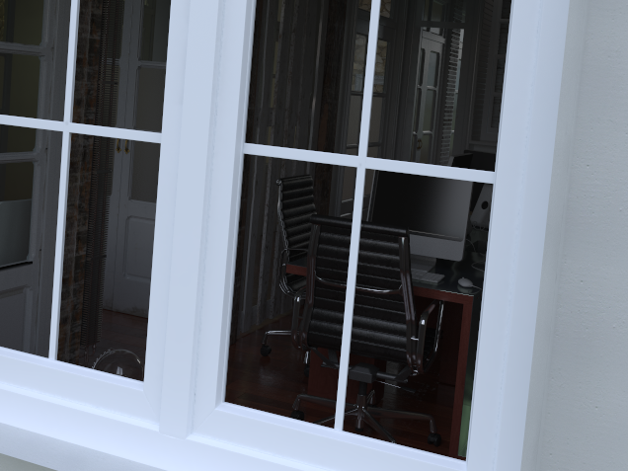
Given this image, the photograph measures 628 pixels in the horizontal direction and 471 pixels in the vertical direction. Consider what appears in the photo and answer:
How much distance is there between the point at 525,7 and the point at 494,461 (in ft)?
2.78

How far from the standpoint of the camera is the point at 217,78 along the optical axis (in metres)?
1.82

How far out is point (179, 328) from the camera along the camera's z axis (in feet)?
6.30

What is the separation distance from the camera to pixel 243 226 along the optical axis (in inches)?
202

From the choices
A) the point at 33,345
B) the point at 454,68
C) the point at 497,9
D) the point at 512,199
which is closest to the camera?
the point at 512,199

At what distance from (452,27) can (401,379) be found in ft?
13.7

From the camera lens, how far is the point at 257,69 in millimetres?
4981

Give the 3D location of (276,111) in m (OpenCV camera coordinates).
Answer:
(-0.23, -0.77, 5.40)

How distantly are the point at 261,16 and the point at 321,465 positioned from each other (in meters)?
3.55

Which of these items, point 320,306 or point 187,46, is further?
point 320,306

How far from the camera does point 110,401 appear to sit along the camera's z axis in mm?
2036

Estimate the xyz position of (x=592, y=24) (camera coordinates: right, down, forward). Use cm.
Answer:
(53, -40, 163)

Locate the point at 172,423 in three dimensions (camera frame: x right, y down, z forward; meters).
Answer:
(-0.31, 0.41, 1.96)

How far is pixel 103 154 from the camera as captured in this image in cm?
391

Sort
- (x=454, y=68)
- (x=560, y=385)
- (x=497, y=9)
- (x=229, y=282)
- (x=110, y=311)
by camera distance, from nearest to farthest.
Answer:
(x=560, y=385) → (x=229, y=282) → (x=110, y=311) → (x=497, y=9) → (x=454, y=68)

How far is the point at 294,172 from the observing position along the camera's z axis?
5.78 meters

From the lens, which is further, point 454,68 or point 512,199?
point 454,68

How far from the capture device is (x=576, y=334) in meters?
1.72

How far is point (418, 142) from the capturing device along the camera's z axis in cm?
828

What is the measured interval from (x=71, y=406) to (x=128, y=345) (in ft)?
9.96

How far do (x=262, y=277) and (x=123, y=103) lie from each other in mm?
1409

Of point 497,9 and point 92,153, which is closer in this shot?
point 92,153

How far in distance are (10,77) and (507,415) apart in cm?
251
